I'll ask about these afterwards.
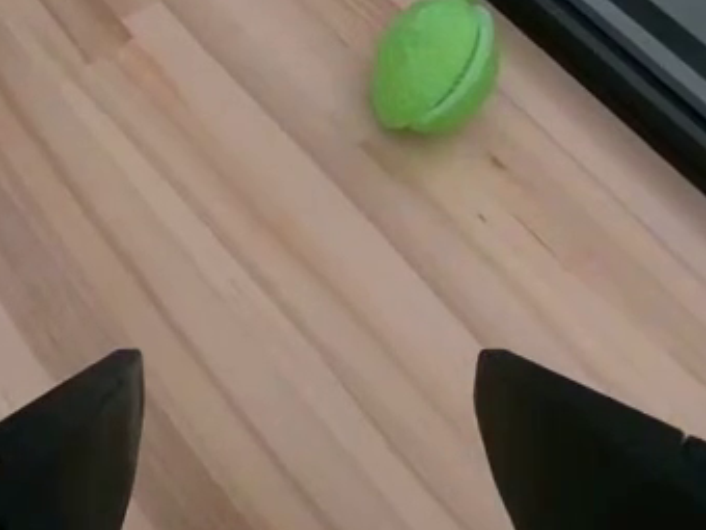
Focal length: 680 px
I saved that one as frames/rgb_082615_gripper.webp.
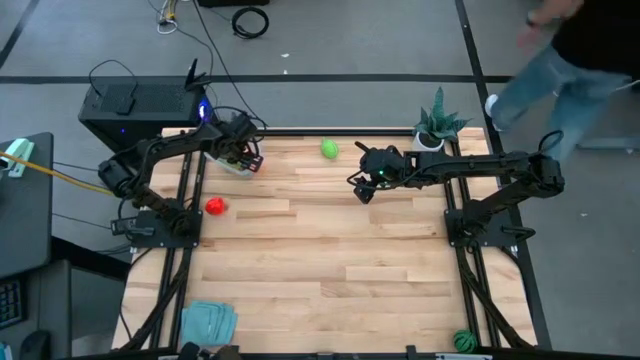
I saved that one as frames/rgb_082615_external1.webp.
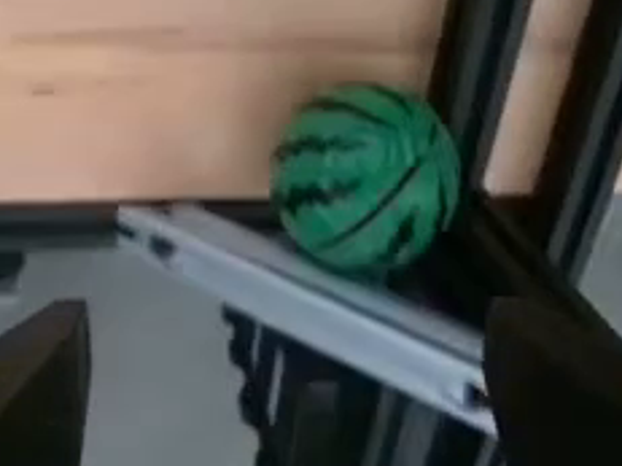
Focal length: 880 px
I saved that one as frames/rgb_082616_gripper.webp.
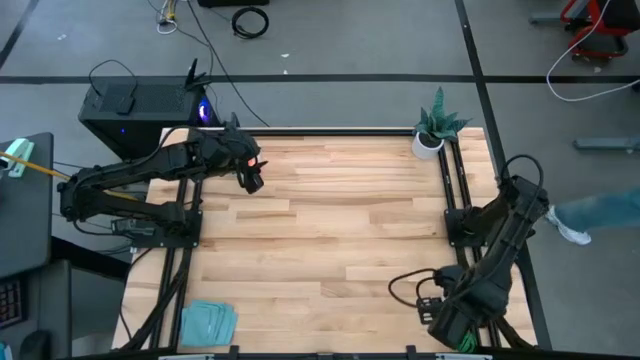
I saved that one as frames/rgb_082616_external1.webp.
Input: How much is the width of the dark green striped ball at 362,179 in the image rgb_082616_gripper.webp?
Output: Maybe 0.059 metres.
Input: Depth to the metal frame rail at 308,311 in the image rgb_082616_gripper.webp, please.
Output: About 0.281 metres.
